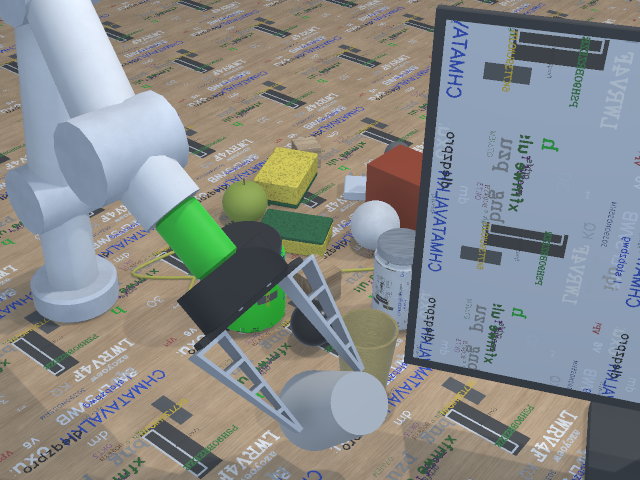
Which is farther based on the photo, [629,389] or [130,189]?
[629,389]

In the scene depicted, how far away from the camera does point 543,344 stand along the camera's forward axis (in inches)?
33.54

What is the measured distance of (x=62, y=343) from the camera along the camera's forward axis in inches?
41.04

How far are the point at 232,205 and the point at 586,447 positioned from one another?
0.56 m

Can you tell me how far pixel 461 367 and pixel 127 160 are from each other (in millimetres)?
394

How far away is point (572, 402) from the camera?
0.97m

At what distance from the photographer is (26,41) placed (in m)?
0.86

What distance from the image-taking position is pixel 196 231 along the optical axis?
2.495 ft

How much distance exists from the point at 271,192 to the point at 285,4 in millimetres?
826

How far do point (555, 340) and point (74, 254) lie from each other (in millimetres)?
554

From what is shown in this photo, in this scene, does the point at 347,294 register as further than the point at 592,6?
No

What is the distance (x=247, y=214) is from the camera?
1.22m

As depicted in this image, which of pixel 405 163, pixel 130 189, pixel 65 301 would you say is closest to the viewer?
pixel 130 189

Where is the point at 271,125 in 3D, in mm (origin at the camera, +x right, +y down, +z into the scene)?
(-82, -193, 1499)

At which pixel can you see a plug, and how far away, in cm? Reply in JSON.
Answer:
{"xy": [354, 187], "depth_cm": 131.0}

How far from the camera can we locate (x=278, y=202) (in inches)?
50.80

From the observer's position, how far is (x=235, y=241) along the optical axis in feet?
3.37

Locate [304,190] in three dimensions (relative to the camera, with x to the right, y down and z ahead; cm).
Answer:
(-2.3, -7.3, 130.7)
